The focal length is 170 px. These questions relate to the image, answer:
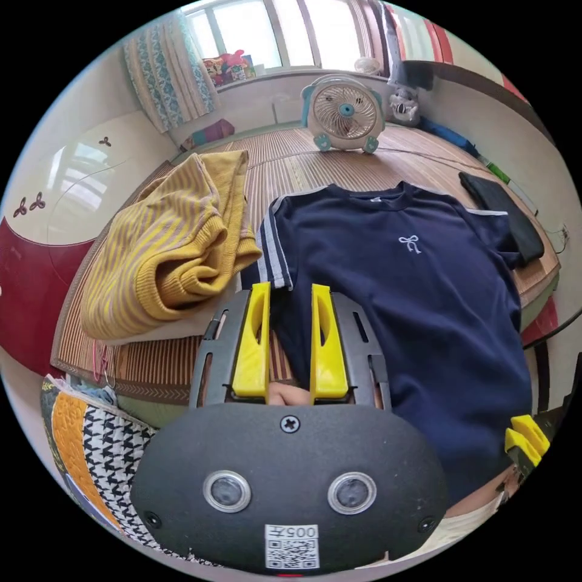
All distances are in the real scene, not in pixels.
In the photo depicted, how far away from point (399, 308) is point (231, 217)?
0.240m

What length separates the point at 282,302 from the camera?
0.211m

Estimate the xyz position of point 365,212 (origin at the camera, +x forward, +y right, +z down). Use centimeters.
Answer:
(28.3, 13.7, -15.3)

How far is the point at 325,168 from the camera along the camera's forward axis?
1.263 ft

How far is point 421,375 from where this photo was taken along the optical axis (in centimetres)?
15.6

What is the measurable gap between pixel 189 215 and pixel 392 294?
0.265 meters

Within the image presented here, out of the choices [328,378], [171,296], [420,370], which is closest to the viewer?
[328,378]

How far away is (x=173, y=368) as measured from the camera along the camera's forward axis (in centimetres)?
21.3

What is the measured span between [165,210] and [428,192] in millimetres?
515

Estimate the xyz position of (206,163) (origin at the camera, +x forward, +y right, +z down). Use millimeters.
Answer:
(196, -133, -201)

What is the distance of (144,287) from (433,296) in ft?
1.052

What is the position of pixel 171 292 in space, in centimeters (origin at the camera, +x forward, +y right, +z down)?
(9.7, -8.0, -0.1)

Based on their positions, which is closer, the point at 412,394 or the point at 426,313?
the point at 412,394

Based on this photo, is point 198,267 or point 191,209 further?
point 191,209

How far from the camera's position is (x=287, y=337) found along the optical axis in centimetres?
20.2

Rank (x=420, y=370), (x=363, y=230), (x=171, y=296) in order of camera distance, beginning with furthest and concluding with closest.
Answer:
(x=363, y=230) → (x=420, y=370) → (x=171, y=296)

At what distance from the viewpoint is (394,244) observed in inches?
9.66

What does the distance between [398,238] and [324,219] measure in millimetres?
132

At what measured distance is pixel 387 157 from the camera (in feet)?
1.337

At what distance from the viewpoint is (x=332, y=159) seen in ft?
1.369

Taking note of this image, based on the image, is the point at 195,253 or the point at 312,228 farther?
the point at 312,228

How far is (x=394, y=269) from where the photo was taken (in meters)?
0.226

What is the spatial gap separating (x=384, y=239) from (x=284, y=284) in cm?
18.7
